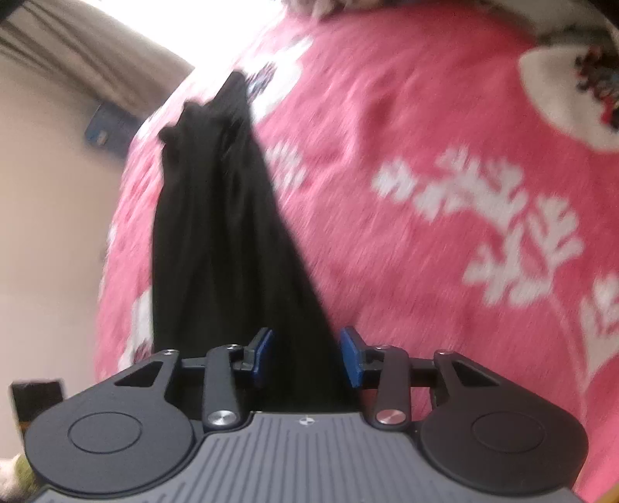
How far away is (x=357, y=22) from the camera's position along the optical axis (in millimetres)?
283

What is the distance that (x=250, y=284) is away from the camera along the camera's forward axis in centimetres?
21.7

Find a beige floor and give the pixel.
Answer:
[50, 213]

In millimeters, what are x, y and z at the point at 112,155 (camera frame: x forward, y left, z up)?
(1483, 1282, 722)

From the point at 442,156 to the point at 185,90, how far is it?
30.83 inches

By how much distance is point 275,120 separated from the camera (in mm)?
293

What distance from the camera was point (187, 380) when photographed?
8.6 cm

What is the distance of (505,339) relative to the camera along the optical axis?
111 millimetres

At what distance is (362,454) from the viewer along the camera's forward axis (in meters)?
0.04

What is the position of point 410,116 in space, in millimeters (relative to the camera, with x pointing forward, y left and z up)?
(183, -76, 110)

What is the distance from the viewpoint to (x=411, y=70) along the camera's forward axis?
19.8cm

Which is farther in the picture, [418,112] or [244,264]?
[244,264]

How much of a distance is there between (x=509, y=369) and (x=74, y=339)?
5.006 feet

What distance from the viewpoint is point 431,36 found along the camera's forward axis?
0.20 metres

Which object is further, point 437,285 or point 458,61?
point 458,61

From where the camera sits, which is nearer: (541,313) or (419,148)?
(541,313)

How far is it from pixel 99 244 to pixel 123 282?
117.6 centimetres

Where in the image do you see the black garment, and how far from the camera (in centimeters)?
(217, 232), 26.3 centimeters

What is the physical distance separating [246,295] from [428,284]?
13.4 centimetres
